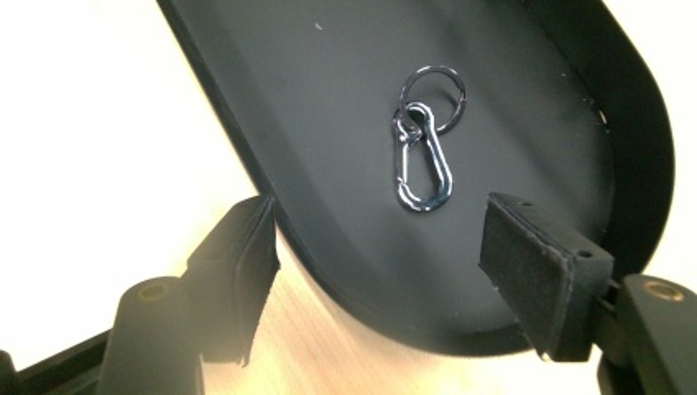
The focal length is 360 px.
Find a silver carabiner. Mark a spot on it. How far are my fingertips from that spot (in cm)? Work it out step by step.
Where the fingertips would meet: pixel (376, 218), depth ≈ 11.2 cm
Silver carabiner: pixel (408, 135), depth ≈ 16.3 cm
Ahead = object depth - fingertip depth = 16.3 - 11.2 = 5.1 cm
Right of the fingertips ≈ 1.9 cm
Down from the fingertips ≈ -3.5 cm
Total distance = √(ahead² + right² + down²) = √(5.1² + 1.9² + (-3.5)²) = 6.5 cm
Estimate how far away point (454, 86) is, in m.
0.166
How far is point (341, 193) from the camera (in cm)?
16.1
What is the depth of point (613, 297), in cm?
6.8
